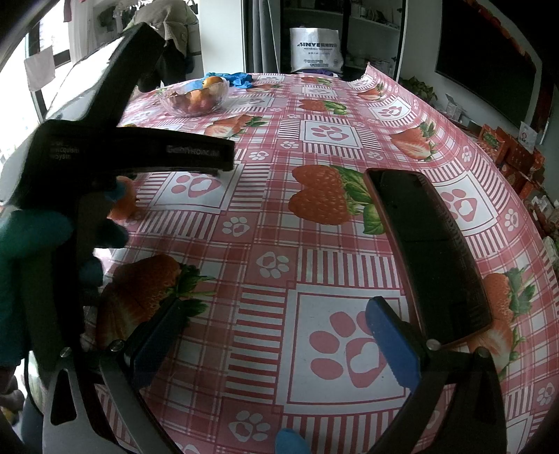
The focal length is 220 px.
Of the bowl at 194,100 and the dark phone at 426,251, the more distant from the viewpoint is the bowl.
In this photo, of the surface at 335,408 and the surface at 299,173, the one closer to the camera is the surface at 335,408.
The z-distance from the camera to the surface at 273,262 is 13cm.
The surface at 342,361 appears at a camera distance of 9cm.
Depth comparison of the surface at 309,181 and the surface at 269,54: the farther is the surface at 269,54.
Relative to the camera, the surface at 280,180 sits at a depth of 18cm.
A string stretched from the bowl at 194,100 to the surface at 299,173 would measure 22cm.
